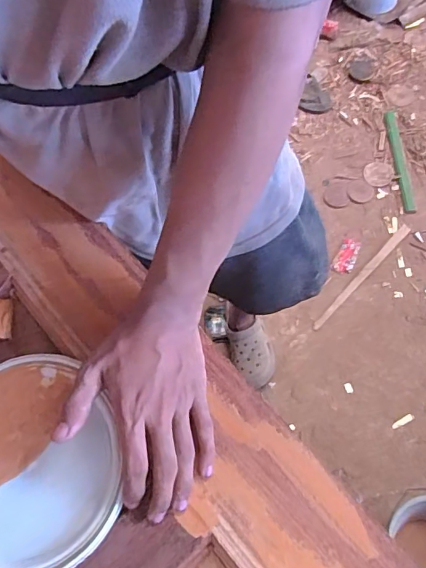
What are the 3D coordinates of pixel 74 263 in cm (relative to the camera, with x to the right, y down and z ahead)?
(-13.4, -1.9, 46.5)

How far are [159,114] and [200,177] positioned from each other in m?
0.093

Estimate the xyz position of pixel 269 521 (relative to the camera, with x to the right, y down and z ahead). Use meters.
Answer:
(0.046, 0.189, 0.355)

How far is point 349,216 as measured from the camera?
146.5 centimetres

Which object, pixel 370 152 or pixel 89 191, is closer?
pixel 89 191

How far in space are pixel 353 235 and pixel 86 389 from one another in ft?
3.966

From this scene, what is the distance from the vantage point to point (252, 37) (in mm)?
247

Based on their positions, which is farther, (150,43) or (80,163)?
(80,163)

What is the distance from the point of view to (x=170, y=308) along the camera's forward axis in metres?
0.378

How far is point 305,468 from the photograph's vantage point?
1.199ft

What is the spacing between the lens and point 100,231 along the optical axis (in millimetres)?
473

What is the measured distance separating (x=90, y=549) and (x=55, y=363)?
154 millimetres

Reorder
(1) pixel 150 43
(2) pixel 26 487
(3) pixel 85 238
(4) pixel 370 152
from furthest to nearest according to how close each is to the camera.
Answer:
(4) pixel 370 152, (3) pixel 85 238, (2) pixel 26 487, (1) pixel 150 43

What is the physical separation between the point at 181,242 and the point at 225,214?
0.043 meters

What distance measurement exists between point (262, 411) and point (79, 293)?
0.674 feet

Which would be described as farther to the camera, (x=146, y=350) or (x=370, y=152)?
(x=370, y=152)

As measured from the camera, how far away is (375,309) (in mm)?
1305

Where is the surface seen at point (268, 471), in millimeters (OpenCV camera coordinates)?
(47, 155, 370)

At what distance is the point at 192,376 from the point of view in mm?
384

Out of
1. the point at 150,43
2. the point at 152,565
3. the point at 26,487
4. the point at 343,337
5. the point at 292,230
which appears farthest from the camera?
the point at 343,337

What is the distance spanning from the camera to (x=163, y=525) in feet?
1.201

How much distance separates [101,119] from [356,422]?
3.533 feet

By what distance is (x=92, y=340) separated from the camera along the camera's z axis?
0.429 m
